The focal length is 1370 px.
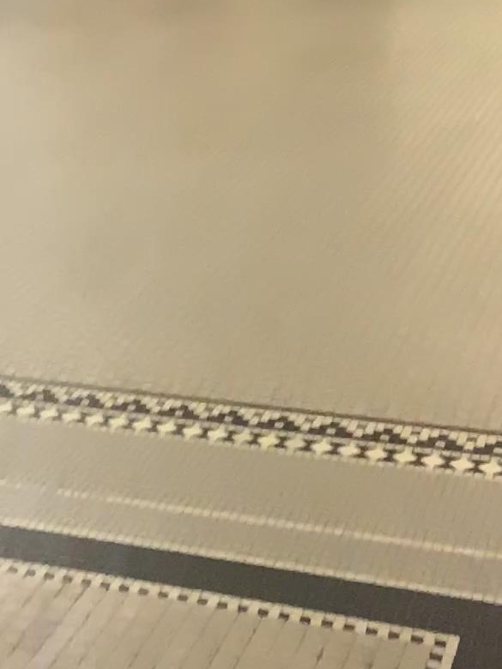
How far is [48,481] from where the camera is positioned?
3012 mm

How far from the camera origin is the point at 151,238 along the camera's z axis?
14.6 ft

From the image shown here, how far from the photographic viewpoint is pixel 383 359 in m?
3.53

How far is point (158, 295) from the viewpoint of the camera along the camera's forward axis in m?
4.00

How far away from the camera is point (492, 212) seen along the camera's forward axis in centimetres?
450

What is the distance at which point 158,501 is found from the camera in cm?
292

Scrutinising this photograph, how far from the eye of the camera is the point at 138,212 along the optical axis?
4694mm

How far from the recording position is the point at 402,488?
2.92 meters
